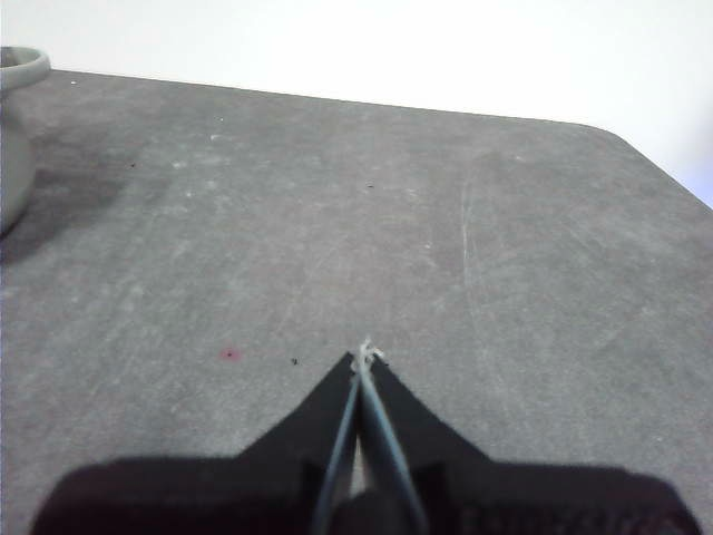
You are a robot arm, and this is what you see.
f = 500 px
What's the distance to point [246, 78] from the camera position? Answer in m. Leave out the unit. 0.702
how much behind point [389, 211] is point [577, 183]
Answer in m. Leave out the unit. 0.109
How much is the distance from point [685, 488] to point [389, 211]? Answer in m. Leave out the unit. 0.296
